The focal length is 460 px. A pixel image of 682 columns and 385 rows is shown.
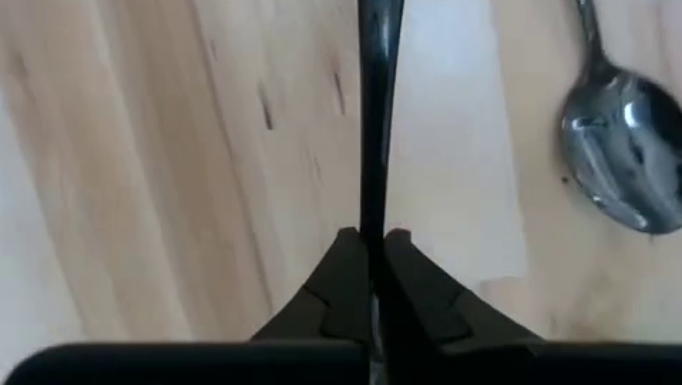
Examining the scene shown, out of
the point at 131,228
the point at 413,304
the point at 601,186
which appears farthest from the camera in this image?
the point at 131,228

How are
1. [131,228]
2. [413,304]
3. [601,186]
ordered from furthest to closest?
1. [131,228]
2. [601,186]
3. [413,304]

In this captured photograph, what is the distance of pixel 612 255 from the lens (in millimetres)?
170

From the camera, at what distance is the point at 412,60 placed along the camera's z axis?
0.156 m

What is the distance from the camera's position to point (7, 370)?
189 millimetres

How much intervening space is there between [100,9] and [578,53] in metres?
0.163

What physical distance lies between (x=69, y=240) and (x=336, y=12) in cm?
13.2

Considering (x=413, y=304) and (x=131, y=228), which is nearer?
(x=413, y=304)

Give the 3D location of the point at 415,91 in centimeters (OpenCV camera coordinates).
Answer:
(2.5, -3.5, 15.8)

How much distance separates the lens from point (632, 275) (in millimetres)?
172

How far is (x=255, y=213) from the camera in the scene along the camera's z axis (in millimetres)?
170

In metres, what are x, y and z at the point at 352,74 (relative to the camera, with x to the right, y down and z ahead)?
(0.004, -0.040, 0.157)

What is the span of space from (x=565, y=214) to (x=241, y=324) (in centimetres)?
12.7

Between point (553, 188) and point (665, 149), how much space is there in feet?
0.116

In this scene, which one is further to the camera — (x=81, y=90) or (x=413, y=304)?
(x=81, y=90)

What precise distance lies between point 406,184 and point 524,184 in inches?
1.63

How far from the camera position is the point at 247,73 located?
0.158 m

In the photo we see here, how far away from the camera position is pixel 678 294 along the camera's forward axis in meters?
0.173

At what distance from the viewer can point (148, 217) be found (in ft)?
0.562

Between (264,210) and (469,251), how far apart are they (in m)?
0.076

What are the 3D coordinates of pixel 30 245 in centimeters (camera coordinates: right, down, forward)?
(-12.1, 2.1, 17.5)

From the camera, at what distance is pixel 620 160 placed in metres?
0.145

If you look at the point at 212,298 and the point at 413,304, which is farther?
the point at 212,298
